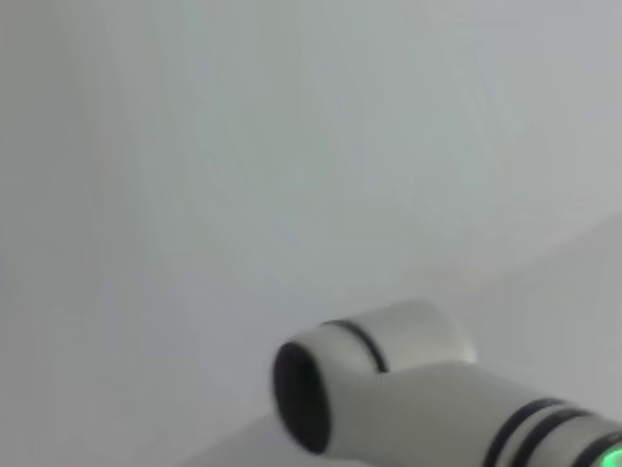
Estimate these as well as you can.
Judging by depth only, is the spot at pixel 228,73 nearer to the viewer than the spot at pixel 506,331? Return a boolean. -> true
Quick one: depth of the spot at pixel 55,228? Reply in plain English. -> Estimated at 0.818 metres.
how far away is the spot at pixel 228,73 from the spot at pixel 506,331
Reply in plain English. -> Best guess: 0.759 metres.
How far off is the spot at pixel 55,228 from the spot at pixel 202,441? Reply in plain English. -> About 0.184 metres, straight-line.
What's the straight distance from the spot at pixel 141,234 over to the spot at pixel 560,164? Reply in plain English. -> Roughly 0.318 metres.
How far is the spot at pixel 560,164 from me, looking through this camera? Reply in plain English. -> The camera is 0.931 metres from the spot at pixel 560,164.
